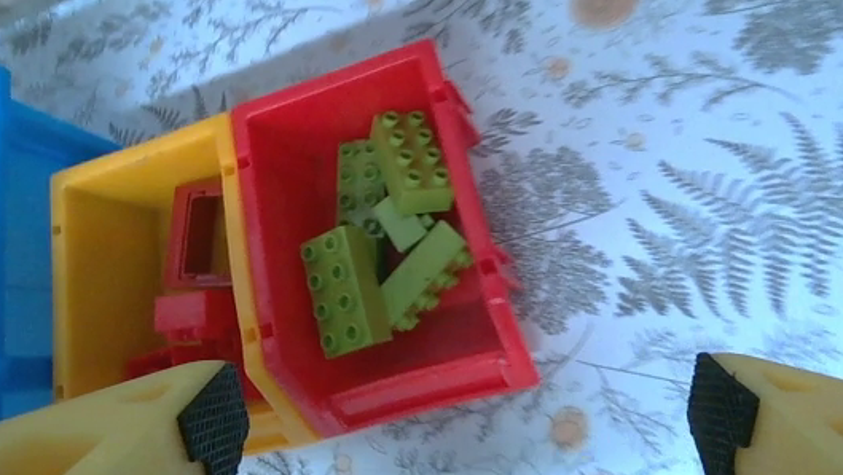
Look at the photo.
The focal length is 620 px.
Prompt: Which is closest to the gripper fingers — the red bin located at x=423, y=388 or the yellow bin located at x=104, y=246?
Response: The red bin.

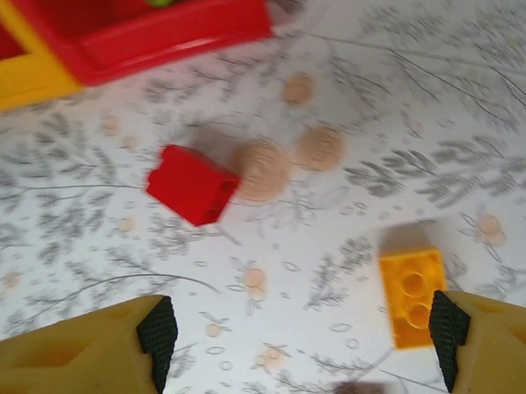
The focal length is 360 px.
Prompt: Which is closest to the gripper fingers — the orange brick located at x=412, y=294 or the red bin located at x=166, y=29?
Response: The orange brick.

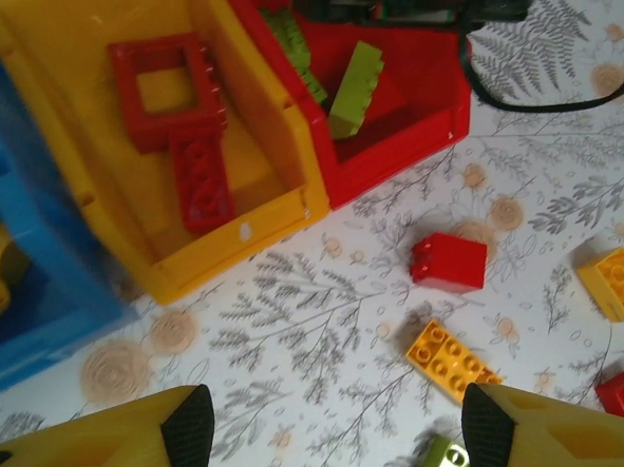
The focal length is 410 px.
Prompt: Which is closest to the gripper fingers — the orange brick located at x=449, y=361 or the blue bin located at x=31, y=306?
Response: The orange brick.

